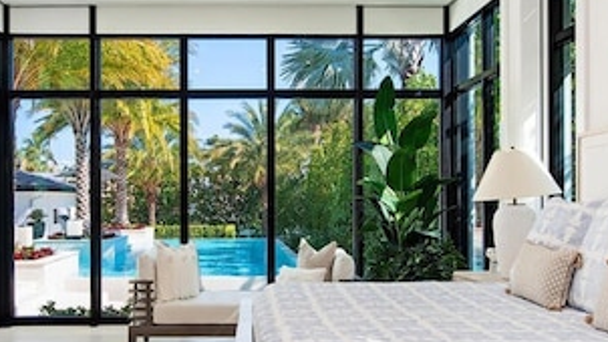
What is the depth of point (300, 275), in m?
5.51
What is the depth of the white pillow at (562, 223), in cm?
332.2
